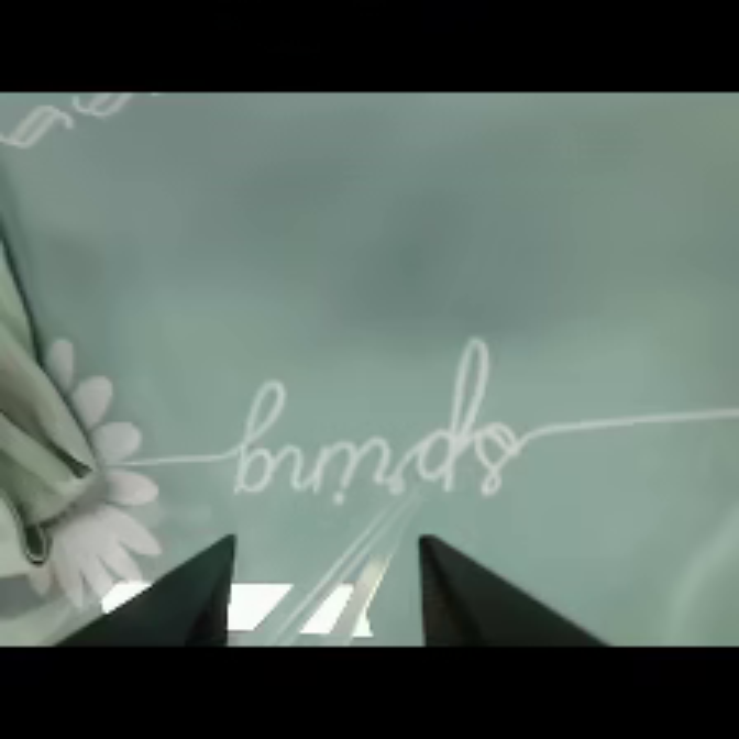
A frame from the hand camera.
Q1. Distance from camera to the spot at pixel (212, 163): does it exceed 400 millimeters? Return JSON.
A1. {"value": false}

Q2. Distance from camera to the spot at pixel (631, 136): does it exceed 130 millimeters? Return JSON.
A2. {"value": true}

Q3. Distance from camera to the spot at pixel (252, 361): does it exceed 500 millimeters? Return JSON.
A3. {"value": false}

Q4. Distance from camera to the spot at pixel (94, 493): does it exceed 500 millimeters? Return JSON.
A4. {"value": false}

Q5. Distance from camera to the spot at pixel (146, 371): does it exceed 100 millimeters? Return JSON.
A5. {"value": true}

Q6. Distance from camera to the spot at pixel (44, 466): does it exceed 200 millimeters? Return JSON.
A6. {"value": true}

